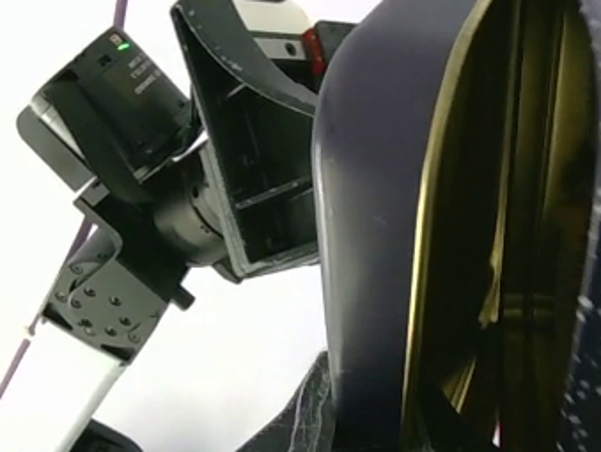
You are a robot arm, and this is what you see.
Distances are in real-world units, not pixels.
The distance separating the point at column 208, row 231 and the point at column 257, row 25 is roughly 10 centimetres.
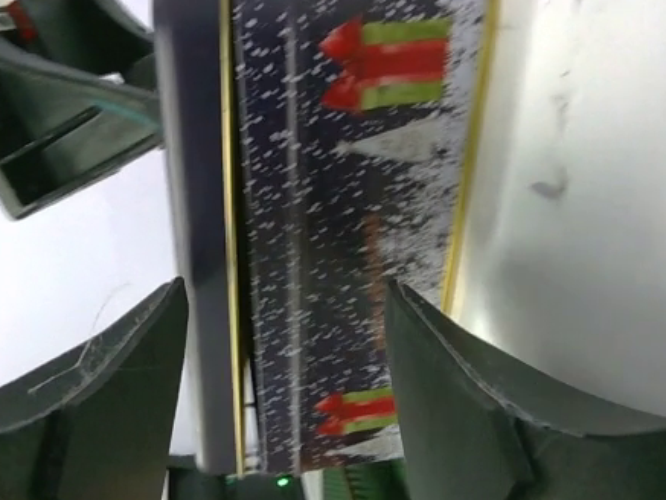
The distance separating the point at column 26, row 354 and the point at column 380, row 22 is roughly 88 centimetres.
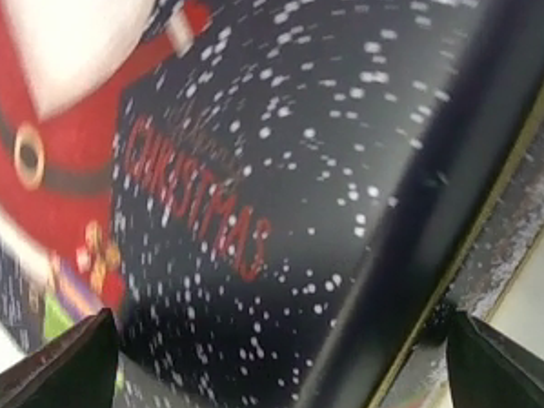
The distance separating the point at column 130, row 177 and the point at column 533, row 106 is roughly 8 centimetres.
